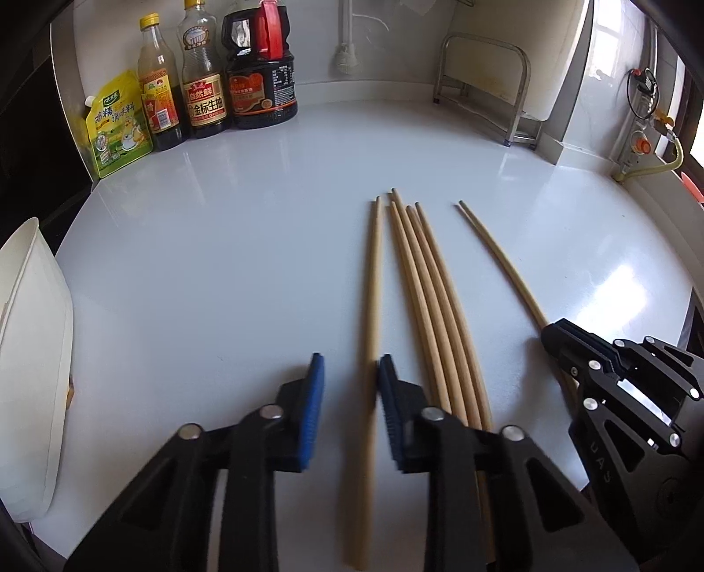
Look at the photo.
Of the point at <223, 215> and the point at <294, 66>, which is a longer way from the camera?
point at <294, 66>
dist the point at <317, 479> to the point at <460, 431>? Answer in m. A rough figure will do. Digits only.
0.07
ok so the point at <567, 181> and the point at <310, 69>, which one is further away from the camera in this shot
point at <310, 69>
